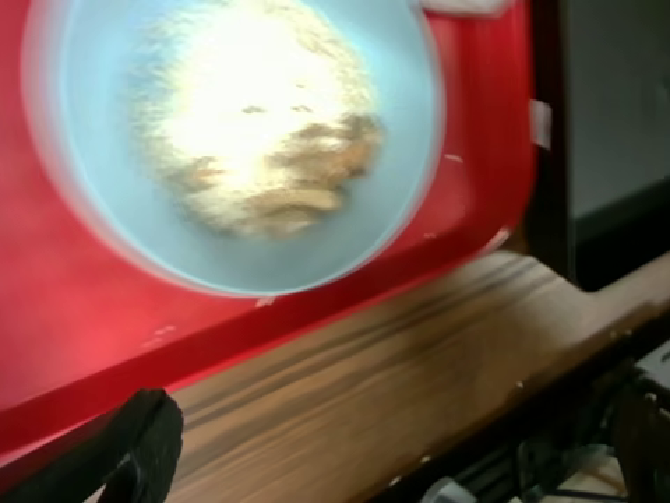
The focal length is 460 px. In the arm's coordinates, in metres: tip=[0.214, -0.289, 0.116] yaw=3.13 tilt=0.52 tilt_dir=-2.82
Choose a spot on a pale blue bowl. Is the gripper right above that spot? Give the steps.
Pale blue bowl: at (84, 32)
Where the gripper would land: (291, 292)
Gap right in the picture ≈ -0.050 m
Gap up in the picture ≈ 0.081 m
Picture right, in the arm's axes = (cos(yaw), sin(yaw)) = (cos(3.13), sin(3.13)) = (-1.000, 0.012)
Picture up, in the arm's axes = (-sin(yaw), cos(yaw)) = (-0.012, -1.000)
Move = gap right × picture right + gap up × picture up = -0.050 × (-1.000, 0.012) + 0.081 × (-0.012, -1.000) = (0.049, -0.082) m
Target = tip + move = (0.214, -0.289) + (0.049, -0.082) = (0.263, -0.371) m
Distance to move = √(0.049² + (-0.082)²) = 0.096 m
Lined up (within 0.02 m)? 0.096 ≥ 0.02, so no
